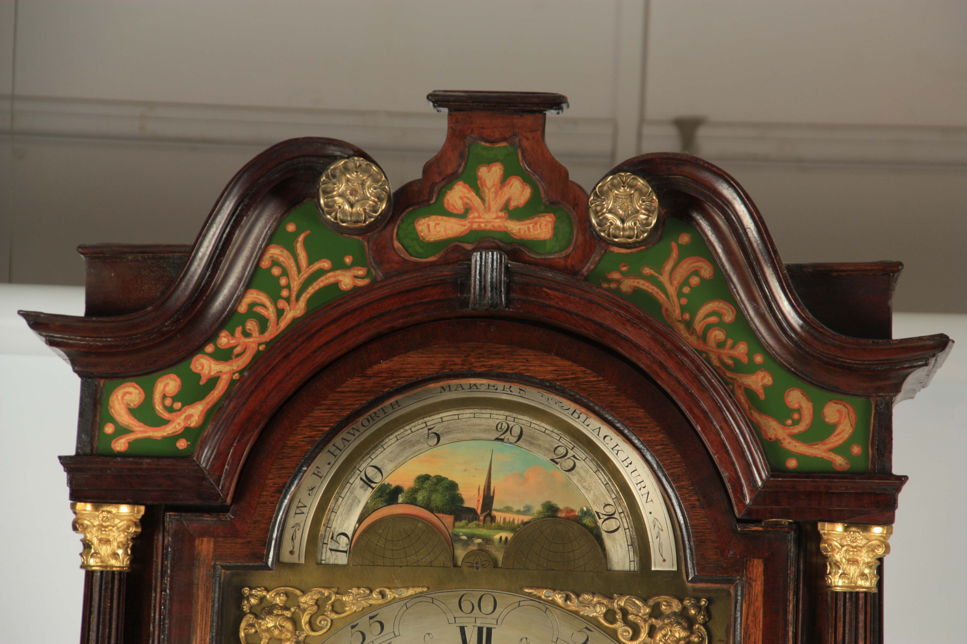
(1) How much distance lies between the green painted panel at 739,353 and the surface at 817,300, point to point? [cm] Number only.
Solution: 6.8
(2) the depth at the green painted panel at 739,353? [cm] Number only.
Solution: 93.3
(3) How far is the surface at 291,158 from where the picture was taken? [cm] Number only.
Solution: 93.0
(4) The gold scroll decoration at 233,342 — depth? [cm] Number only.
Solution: 94.3
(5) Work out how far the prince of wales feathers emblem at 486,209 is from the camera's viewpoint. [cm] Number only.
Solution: 94.2
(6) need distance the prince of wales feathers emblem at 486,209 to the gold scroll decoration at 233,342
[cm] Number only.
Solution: 19.0
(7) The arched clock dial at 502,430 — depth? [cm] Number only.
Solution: 96.9
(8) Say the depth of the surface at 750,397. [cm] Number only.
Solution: 93.0
